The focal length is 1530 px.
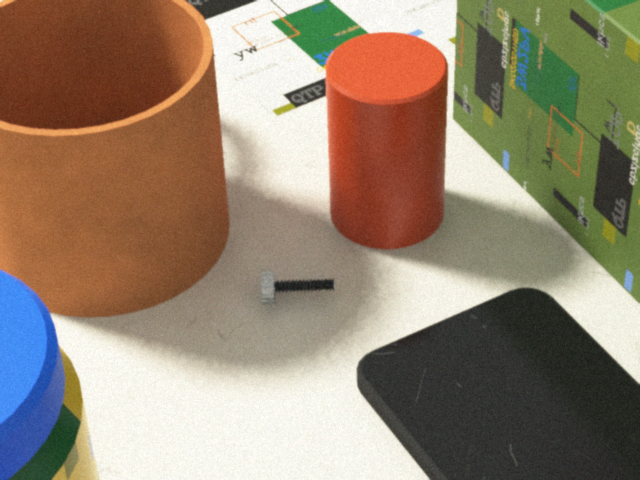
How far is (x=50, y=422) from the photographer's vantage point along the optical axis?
320 millimetres

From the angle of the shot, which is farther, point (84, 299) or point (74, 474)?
point (84, 299)

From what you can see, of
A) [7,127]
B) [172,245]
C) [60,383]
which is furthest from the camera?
[172,245]

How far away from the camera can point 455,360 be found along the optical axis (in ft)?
1.62

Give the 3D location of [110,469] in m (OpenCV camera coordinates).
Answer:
(-0.065, 0.071, 0.475)

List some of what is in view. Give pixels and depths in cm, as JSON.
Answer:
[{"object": "cylinder", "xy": [387, 138], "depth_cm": 51.2}]

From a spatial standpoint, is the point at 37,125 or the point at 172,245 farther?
the point at 37,125

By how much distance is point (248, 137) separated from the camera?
598 millimetres

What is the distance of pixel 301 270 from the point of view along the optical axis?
540 millimetres

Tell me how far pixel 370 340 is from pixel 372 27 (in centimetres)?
18.6

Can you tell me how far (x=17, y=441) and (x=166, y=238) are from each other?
0.21 metres

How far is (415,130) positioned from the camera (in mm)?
512

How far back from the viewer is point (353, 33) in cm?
64.8

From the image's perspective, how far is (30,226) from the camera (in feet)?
1.65

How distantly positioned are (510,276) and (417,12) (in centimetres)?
16.8

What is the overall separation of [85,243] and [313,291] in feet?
0.27

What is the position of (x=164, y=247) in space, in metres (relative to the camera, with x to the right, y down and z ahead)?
(-0.052, 0.003, 0.515)

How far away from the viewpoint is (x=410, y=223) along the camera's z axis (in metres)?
0.54
